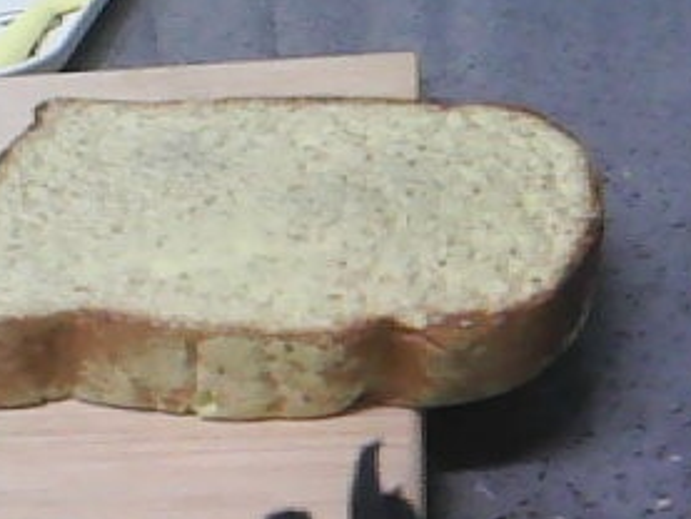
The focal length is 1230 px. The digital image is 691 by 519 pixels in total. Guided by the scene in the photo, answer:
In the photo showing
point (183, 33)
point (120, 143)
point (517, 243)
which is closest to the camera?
point (517, 243)

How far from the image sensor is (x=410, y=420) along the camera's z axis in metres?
0.226

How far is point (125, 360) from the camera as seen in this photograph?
229mm

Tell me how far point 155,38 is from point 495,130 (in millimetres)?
218

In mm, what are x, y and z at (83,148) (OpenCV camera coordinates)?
(-65, -28, 304)

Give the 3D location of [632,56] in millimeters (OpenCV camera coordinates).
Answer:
(97, -69, 419)

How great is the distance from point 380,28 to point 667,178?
16.2cm

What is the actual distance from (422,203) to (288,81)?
5.00 inches

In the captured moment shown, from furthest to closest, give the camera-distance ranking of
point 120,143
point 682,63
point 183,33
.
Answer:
point 183,33
point 682,63
point 120,143

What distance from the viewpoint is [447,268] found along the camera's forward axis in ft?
0.782

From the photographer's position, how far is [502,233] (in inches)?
9.79

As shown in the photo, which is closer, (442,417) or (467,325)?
(467,325)

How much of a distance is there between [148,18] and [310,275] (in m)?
0.284

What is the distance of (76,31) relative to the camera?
0.447 meters

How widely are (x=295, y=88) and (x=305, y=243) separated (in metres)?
0.131

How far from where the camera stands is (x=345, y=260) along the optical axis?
9.58 inches

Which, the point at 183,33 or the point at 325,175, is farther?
the point at 183,33

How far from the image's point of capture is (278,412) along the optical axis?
0.746 feet

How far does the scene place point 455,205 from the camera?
26.1 cm

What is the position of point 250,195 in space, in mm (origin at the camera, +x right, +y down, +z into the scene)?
(-21, -14, 273)

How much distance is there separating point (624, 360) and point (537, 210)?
0.039 meters

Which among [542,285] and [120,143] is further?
[120,143]

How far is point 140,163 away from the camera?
0.960ft
